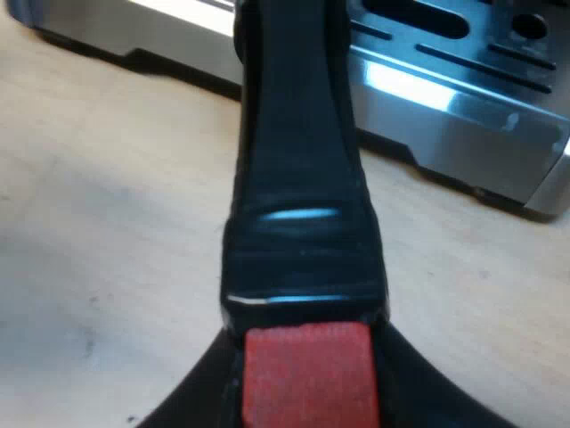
the spot at [170, 318] distance from lens:
0.257 metres
the spot at [272, 286] depth estimate:
0.084 metres
the spot at [391, 261] camera depth:
0.278 metres
depth reading for the spot at [517, 45]:
0.272 metres
